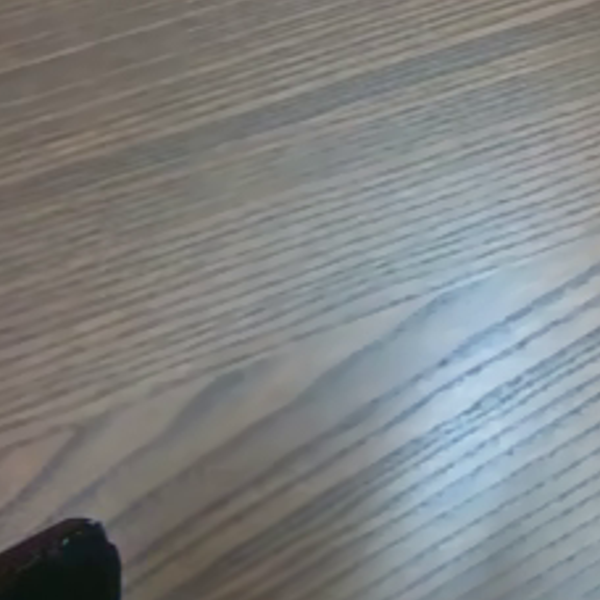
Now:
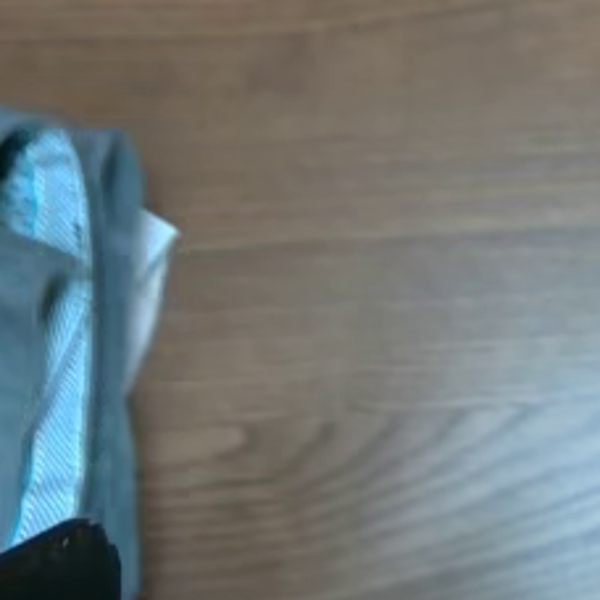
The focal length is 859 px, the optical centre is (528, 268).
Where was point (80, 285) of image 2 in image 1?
out of view
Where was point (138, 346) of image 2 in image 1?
out of view
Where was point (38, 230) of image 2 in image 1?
out of view
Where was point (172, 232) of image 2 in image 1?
out of view
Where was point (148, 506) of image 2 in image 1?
out of view
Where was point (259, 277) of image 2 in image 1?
out of view
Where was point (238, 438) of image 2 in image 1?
out of view
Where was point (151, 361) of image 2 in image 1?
out of view
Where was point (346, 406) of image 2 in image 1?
out of view
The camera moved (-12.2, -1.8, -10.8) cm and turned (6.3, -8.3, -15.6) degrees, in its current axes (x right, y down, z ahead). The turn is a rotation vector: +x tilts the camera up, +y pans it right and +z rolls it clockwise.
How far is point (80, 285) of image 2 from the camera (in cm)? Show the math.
In image 1: out of view, so can't triangulate
Depth by eye ≈ 31.9 cm
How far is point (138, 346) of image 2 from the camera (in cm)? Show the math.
In image 1: out of view, so can't triangulate
Depth by eye ≈ 39.8 cm
